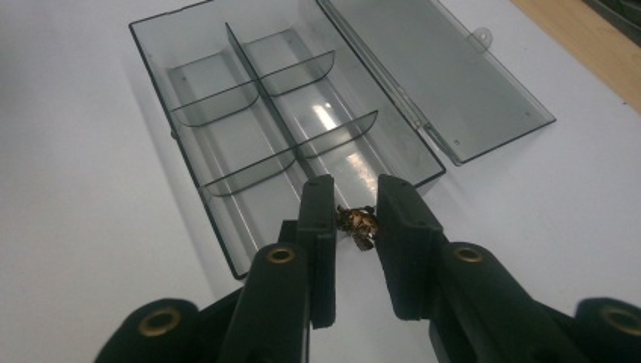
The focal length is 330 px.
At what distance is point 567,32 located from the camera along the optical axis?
0.309 metres

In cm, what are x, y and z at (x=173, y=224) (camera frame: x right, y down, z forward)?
(-9.2, 2.7, 20.6)

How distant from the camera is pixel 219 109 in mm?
229

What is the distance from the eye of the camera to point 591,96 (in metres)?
0.266

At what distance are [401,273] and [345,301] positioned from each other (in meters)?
0.125

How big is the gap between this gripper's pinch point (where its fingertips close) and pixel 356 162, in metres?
0.119

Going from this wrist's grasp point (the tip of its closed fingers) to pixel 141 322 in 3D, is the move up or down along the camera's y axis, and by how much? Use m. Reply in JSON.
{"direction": "down", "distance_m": 0.017}

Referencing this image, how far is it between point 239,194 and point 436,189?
0.132 meters

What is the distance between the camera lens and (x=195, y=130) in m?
0.233

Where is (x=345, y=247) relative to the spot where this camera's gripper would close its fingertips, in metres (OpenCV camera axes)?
(0.007, 0.035, 0.093)

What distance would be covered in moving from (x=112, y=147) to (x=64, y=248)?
71mm

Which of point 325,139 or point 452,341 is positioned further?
point 325,139

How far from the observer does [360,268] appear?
0.200 m

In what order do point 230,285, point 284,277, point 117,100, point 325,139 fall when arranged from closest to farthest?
1. point 284,277
2. point 230,285
3. point 325,139
4. point 117,100

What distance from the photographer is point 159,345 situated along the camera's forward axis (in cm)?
5.1

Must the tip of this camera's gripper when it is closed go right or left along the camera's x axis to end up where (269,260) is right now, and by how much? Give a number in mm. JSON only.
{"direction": "left", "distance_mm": 19}

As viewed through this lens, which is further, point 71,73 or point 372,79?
point 71,73

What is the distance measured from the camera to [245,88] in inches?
8.92

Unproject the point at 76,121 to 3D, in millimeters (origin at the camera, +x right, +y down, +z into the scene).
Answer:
(-174, -42, 233)

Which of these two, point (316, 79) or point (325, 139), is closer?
point (325, 139)

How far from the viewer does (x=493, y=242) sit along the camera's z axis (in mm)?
211

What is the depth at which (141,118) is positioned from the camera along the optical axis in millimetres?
237

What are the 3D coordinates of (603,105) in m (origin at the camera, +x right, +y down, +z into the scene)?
(0.229, -0.061, 0.263)

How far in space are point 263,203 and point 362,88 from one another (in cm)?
10.3

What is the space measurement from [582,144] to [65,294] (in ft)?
1.182

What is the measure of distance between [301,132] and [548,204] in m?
0.178

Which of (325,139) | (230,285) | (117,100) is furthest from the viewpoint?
(117,100)
